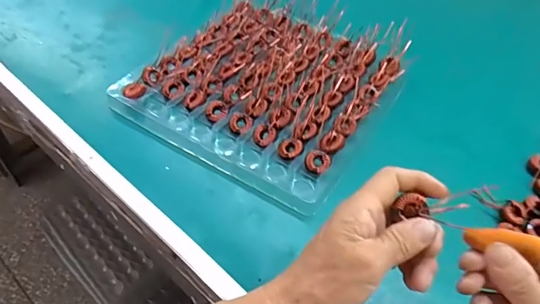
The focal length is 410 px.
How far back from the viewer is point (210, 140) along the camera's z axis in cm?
47.1

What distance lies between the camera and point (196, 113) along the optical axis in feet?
1.615

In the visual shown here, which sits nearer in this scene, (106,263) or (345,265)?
(345,265)

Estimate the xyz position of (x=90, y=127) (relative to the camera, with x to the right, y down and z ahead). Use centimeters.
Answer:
(-21.0, -2.8, 48.5)

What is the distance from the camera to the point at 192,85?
517 millimetres

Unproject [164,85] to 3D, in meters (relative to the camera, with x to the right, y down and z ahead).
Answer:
(-0.130, -0.082, 0.515)

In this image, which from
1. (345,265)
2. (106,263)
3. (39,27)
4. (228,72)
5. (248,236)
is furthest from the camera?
(106,263)

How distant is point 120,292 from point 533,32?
36.65 inches

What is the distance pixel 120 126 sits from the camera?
19.13 inches

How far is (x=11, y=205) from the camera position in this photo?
119.9 centimetres

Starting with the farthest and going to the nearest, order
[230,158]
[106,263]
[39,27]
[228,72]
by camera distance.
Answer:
[106,263] > [39,27] > [228,72] > [230,158]

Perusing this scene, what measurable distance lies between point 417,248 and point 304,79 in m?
0.305

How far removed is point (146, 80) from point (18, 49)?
0.204 m

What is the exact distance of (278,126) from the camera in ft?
1.573

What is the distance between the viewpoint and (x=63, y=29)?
61.3 cm

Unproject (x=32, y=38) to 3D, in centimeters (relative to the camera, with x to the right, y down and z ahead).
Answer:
(-33.5, -16.0, 59.0)

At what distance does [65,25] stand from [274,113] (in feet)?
1.202

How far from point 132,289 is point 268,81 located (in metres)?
0.512

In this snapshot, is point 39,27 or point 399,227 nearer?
point 399,227

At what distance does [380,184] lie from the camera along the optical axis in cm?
28.4

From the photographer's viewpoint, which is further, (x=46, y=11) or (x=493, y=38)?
(x=493, y=38)

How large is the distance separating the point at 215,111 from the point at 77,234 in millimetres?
529

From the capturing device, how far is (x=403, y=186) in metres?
0.292
